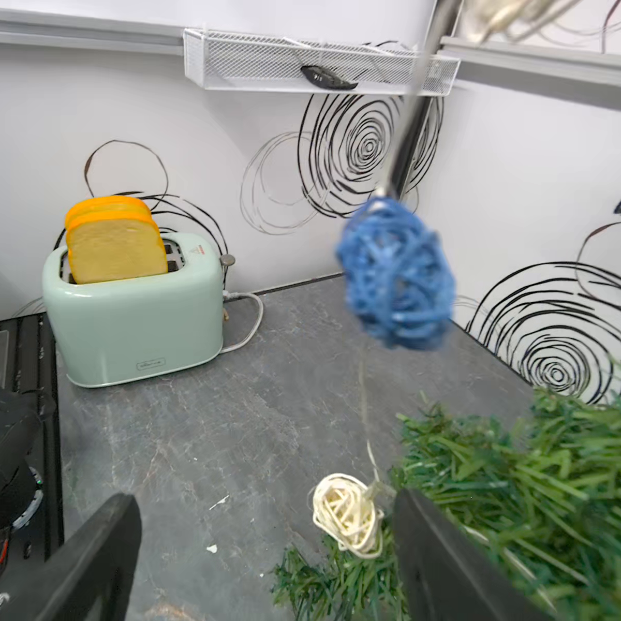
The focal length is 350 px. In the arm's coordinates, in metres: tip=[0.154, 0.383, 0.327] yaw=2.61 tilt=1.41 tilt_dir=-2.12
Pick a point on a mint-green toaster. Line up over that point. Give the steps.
Mint-green toaster: at (134, 322)
Where the gripper would land: below the picture
Error right in the picture: about -0.154 m
Error up in the picture: about 0.300 m
Picture right, in the arm's axes = (cos(yaw), sin(yaw)) = (cos(2.61), sin(2.61)) = (-0.862, 0.507)
Picture up, in the arm's axes = (-sin(yaw), cos(yaw)) = (-0.507, -0.862)
Move = error right * picture right + error up * picture up = -0.154 * (-0.862, 0.507) + 0.300 * (-0.507, -0.862) = (-0.019, -0.337) m
Goal = tip + move = (0.154, 0.383) + (-0.019, -0.337) = (0.135, 0.046) m
Distance to move = sqrt((-0.019)^2 + (-0.337)^2) = 0.338 m
Lined up already (within 0.02 m)? 0.338 >= 0.02, so no
